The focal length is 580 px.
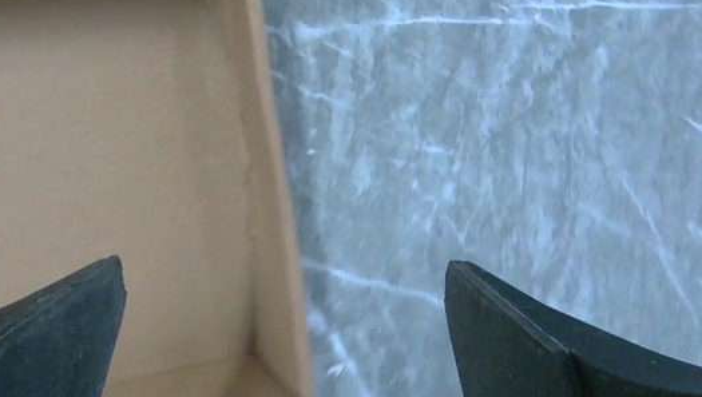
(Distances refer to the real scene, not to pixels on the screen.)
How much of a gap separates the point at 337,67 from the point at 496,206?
0.115 meters

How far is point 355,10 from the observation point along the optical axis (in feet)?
0.913

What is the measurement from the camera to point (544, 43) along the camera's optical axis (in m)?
0.314

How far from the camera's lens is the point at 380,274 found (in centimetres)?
30.4

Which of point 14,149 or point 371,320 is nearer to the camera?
point 14,149

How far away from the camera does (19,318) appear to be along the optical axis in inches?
3.83

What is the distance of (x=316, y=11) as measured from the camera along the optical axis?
0.272m

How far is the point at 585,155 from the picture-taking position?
0.332 metres

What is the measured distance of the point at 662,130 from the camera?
1.137ft

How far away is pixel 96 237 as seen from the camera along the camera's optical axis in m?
0.254

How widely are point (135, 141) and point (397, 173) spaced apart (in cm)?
12.8

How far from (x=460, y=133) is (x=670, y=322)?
0.623 ft

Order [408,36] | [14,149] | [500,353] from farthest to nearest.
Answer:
[408,36]
[14,149]
[500,353]

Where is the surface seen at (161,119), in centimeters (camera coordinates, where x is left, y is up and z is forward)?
(8.6, 3.5, 25.5)

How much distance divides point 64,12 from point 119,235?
9.9cm

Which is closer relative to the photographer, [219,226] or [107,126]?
[107,126]

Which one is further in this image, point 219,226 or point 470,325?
point 219,226

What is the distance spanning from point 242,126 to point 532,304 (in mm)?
185

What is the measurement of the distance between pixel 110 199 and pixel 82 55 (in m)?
0.064

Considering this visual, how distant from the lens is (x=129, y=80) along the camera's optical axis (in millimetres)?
249

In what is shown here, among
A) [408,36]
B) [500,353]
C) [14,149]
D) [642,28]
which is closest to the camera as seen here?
[500,353]

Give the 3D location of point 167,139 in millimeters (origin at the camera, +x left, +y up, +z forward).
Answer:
(83, 27, 258)

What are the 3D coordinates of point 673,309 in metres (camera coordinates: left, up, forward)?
(-0.197, -0.068, 0.370)
